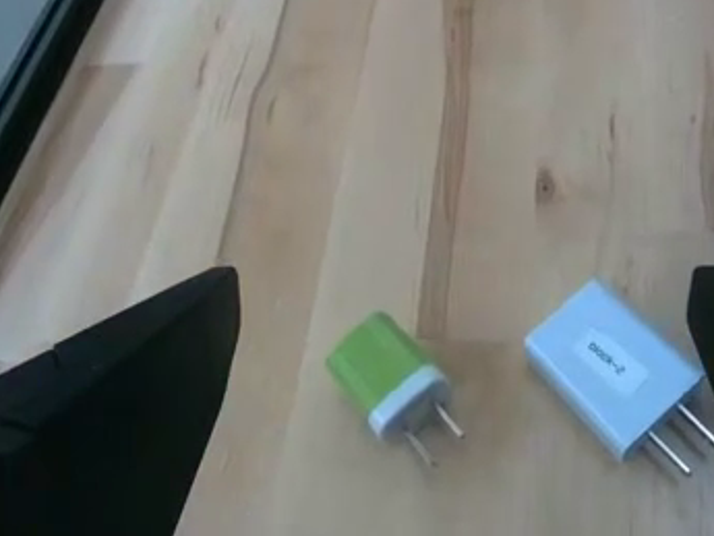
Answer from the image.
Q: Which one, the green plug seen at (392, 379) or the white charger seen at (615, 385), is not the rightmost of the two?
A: the green plug
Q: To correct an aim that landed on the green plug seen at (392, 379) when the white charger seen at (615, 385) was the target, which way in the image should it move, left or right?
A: right
